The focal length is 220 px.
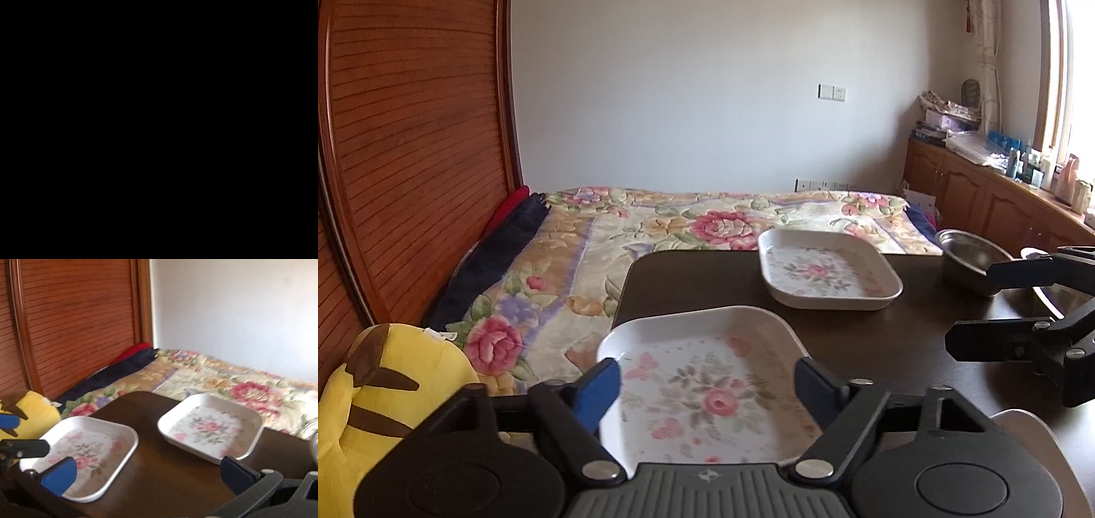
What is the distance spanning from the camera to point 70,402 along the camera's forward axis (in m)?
0.764

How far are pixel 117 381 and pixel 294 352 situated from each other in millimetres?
1578

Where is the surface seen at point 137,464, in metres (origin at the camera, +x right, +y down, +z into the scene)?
(-0.028, 0.101, 0.278)

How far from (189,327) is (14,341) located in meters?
1.701

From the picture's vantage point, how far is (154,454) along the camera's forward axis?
0.296 meters

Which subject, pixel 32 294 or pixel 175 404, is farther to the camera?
pixel 32 294

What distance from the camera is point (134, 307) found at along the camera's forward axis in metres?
1.177

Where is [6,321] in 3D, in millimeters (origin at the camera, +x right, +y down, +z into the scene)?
(-528, -250, 608)

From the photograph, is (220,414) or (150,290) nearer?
(220,414)

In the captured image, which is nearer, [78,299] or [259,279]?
[78,299]

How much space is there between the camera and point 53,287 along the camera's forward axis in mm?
714

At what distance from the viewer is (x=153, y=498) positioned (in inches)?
8.97

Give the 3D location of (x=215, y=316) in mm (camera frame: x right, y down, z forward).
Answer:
(526, -669, 1905)

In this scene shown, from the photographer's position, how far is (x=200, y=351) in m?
2.131

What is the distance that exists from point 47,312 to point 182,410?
0.677 metres

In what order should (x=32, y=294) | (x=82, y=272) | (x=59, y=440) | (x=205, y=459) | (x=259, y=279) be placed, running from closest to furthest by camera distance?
(x=205, y=459) → (x=59, y=440) → (x=32, y=294) → (x=82, y=272) → (x=259, y=279)

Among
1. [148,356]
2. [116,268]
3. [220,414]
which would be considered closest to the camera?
[220,414]

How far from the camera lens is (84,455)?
0.291 meters

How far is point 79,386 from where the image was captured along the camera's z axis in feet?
2.876

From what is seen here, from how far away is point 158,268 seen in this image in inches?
77.43

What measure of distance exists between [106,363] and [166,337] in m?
1.285

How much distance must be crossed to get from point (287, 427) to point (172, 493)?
728 millimetres

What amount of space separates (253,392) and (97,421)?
87.0 centimetres
